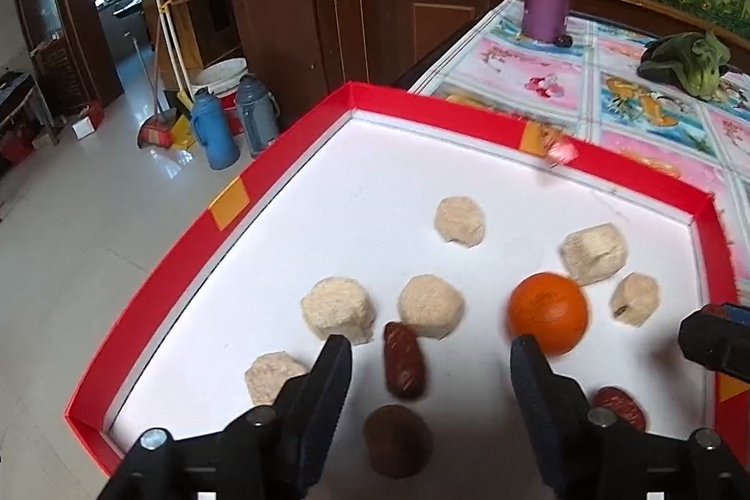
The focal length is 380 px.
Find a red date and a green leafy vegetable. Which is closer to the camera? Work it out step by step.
Red date: pixel (404, 359), depth ≈ 13.1 cm
Green leafy vegetable: pixel (689, 58), depth ≈ 31.4 cm
Compare the depths: 13.1 < 31.4
Closer: red date
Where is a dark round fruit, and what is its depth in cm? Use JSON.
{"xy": [398, 439], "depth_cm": 10.7}
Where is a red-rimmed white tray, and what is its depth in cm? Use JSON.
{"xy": [230, 207], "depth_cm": 16.8}
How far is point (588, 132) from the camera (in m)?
0.274
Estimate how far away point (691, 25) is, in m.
0.836
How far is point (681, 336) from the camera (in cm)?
11.8
